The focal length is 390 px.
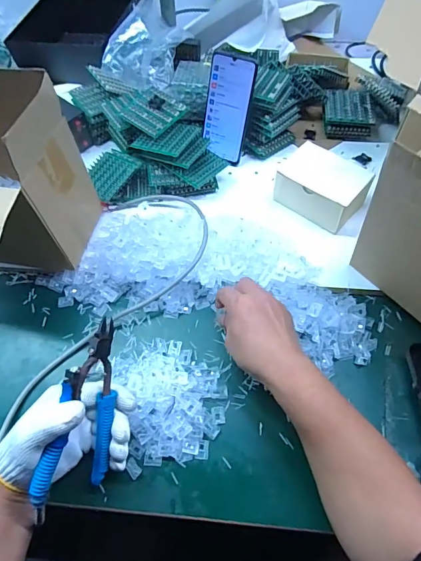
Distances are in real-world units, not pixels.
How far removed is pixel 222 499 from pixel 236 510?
0.063 feet

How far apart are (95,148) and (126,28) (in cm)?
20.1

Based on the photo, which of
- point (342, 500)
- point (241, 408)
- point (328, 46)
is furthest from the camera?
point (328, 46)

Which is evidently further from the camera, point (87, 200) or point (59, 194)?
point (87, 200)

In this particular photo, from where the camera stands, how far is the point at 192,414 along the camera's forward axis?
0.471m

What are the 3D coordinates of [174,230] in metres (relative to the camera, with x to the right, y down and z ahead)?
(-0.053, -0.072, 0.568)

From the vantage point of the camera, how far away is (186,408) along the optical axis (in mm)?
472

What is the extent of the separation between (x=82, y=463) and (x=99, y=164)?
45.6 cm

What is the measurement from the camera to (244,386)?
19.78 inches

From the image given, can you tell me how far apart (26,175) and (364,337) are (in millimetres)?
463

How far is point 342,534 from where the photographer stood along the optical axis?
388 millimetres

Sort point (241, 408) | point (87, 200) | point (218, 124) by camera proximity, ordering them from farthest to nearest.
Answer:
point (218, 124), point (87, 200), point (241, 408)

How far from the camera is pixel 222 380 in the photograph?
1.654 feet

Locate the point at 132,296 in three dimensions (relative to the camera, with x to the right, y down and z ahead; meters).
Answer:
(-0.111, 0.023, 0.559)

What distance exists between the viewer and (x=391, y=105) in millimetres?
692

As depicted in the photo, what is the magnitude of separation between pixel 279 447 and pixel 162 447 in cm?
13.9

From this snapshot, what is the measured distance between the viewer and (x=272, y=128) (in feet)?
2.143

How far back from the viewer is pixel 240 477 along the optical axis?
45.2cm

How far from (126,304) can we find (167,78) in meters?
0.405

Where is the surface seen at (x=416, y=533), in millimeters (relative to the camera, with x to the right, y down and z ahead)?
(184, 226, 349)

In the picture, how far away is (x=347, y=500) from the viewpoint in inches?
14.98

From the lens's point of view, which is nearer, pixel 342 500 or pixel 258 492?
pixel 342 500
